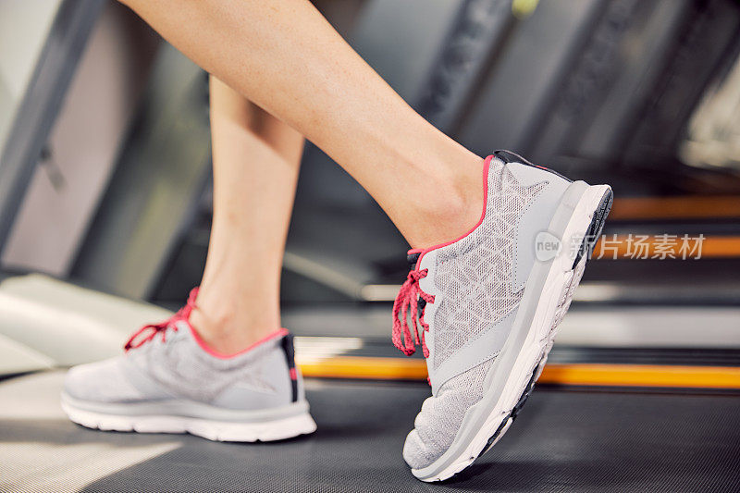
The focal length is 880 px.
<question>What's the range from the camera to the pink shoelace at pixel (402, 314) (cm)? Leave out the unit.</question>
<answer>67.4</answer>
<question>Estimate how far from the lens the pink trim on shoe at pixel (473, 228) is. Give it in cm. Leave out the unit.</question>
<answer>64.9</answer>
<question>The point at (265, 371) — depth (cm)? Leave out the unit.</question>
<answer>78.8</answer>
